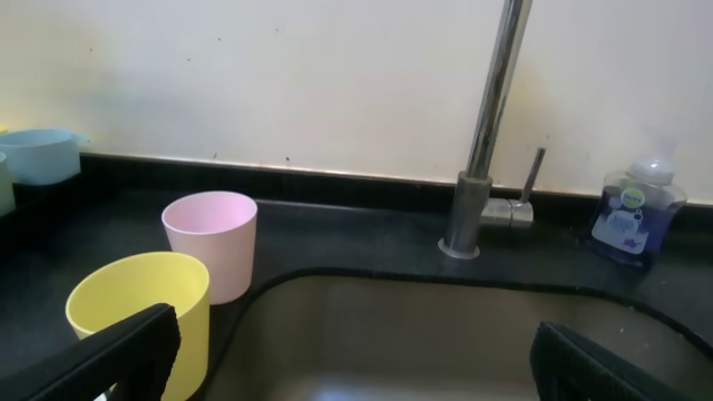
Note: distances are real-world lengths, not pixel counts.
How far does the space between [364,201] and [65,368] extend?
425 millimetres

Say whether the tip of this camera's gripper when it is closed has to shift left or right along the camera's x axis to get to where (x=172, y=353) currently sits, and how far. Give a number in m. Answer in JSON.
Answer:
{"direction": "left", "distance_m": 0.048}

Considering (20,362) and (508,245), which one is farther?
(508,245)

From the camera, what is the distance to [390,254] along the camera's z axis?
1.309ft

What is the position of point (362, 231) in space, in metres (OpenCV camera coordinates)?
(0.010, 0.032, 0.437)

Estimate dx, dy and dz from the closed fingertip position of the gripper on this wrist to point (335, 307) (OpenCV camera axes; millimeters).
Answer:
(-20, 75, 288)

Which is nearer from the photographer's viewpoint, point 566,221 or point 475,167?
point 475,167

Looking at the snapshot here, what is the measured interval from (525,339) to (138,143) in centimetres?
52.7

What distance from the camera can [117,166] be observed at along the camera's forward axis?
0.473m

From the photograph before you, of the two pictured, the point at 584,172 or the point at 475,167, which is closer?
the point at 475,167

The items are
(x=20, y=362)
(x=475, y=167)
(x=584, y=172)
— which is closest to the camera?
(x=20, y=362)

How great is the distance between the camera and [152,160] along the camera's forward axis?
1.552 feet

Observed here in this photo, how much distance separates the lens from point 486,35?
0.412m

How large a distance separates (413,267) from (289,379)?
17.5cm

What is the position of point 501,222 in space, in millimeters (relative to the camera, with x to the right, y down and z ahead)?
(158, 20, 392)

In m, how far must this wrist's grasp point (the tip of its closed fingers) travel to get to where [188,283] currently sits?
0.199

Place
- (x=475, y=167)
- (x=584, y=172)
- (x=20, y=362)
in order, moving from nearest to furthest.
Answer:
(x=20, y=362) < (x=475, y=167) < (x=584, y=172)

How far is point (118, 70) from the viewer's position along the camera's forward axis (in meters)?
0.438

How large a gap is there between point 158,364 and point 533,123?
0.477m

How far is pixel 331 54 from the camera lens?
1.391 ft

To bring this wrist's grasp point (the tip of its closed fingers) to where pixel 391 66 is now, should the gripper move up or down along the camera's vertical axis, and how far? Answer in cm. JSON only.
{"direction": "up", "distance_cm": 19.7}

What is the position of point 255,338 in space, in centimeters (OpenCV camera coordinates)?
(-8.9, 12.1, 32.8)

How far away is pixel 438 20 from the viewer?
0.407 meters

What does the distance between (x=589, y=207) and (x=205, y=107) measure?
514mm

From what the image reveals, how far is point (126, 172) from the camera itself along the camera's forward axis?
47.7 centimetres

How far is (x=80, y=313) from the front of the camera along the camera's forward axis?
21.2 cm

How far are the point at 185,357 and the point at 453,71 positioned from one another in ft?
1.287
